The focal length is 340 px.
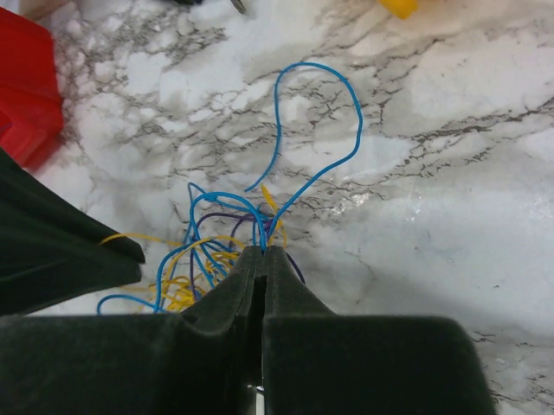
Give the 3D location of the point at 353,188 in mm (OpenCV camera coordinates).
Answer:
(41, -12, 188)

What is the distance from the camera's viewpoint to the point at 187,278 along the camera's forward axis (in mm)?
248

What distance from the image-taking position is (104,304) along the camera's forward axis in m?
0.305

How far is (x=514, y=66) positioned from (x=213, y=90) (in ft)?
0.617

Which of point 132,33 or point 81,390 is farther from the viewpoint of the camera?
point 132,33

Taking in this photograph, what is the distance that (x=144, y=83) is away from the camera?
30.2 centimetres

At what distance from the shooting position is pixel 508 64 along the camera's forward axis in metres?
0.154

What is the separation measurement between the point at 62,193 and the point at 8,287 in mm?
223

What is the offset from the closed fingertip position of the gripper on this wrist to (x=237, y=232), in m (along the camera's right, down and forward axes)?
(-0.022, -0.004, 0.081)

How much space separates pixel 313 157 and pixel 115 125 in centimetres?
21.7

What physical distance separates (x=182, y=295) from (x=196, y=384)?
8.55 inches

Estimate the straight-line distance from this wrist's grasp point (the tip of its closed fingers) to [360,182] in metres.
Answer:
0.072

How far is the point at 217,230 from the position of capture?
0.785 ft

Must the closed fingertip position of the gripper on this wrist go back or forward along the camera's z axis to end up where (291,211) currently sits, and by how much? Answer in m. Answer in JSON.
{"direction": "forward", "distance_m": 0.060}

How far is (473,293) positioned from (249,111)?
0.171 m

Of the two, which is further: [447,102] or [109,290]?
[109,290]

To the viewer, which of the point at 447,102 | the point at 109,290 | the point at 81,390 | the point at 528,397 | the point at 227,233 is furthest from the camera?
the point at 109,290

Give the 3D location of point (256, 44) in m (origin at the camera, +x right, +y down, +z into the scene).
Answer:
(-0.016, -0.115, 0.236)

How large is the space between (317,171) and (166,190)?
0.438ft

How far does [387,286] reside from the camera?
0.570 ft

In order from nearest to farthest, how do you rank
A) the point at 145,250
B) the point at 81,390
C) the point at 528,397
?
1. the point at 81,390
2. the point at 528,397
3. the point at 145,250

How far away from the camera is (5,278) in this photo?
16.7 centimetres

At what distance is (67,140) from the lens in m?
0.369

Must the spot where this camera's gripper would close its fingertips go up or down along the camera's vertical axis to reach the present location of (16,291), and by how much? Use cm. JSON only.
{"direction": "down", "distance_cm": 2.3}

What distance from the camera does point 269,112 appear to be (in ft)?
0.735

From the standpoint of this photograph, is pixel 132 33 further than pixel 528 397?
Yes

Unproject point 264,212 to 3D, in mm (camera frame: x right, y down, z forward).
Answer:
(-10, 2, 219)
